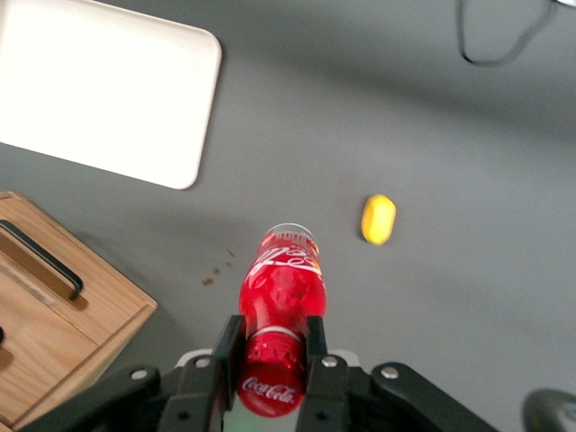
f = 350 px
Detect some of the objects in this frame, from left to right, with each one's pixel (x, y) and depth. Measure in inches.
1. wooden drawer box: [67, 313]; 20.0 in
2. white rectangular tray: [87, 82]; 23.3 in
3. yellow oval object: [379, 214]; 22.4 in

